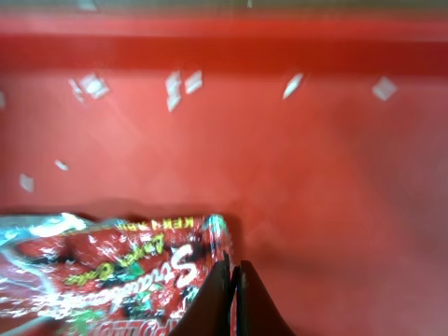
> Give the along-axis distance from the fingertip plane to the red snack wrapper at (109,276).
8 mm
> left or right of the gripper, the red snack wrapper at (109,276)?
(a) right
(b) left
b
